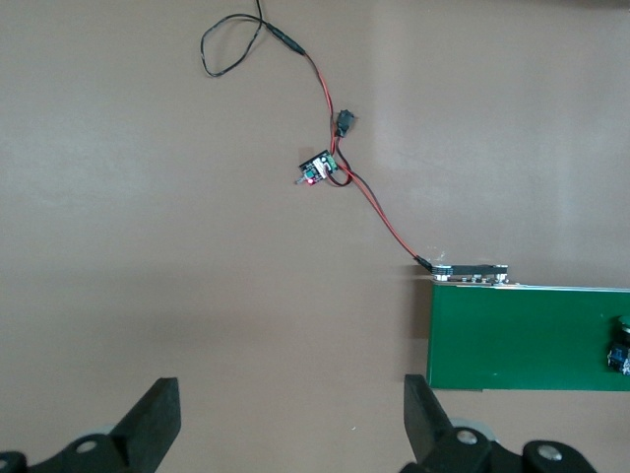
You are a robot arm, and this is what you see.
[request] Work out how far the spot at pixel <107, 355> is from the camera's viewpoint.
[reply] 59.2cm
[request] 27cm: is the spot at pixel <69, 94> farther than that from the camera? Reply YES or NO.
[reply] YES
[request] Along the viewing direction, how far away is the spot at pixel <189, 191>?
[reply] 57.8cm
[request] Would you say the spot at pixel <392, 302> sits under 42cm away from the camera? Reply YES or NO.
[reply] NO
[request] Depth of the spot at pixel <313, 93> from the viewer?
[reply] 57.3cm
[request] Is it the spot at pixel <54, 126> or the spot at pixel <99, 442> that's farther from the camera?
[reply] the spot at pixel <54, 126>
